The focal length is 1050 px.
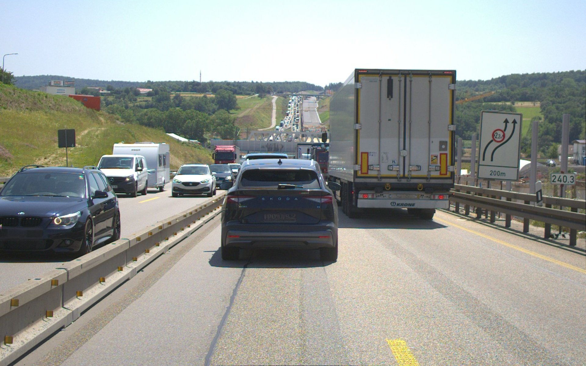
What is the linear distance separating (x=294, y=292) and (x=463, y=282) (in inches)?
103

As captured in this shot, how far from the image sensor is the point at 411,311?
1111cm

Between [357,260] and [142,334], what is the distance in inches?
313

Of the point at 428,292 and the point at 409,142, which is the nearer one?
the point at 428,292

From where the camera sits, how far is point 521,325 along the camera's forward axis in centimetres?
1005

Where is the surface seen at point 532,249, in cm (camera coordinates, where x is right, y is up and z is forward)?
(448, -129, 1943)

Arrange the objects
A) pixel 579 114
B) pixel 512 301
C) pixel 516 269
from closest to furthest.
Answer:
pixel 512 301, pixel 516 269, pixel 579 114

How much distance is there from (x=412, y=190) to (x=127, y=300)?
626 inches

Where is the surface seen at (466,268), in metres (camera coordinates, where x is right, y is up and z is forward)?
(2.62, -1.33, 15.66)

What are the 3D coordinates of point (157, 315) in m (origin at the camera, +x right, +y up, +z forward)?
(-1.33, -1.36, 10.44)

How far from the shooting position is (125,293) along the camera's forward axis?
1222 cm

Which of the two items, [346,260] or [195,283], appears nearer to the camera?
[195,283]

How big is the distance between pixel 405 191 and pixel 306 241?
57.7 feet

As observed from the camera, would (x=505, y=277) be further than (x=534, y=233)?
No

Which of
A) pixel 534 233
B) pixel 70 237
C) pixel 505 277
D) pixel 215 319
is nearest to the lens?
pixel 215 319

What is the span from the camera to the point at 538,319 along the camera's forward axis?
414 inches

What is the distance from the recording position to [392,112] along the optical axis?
26395mm

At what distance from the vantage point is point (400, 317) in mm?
10473

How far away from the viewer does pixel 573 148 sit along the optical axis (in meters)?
39.8

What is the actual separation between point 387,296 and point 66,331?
4.35 meters

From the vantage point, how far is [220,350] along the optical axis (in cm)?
867

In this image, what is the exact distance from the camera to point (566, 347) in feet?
29.1

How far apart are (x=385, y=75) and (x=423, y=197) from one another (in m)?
3.24
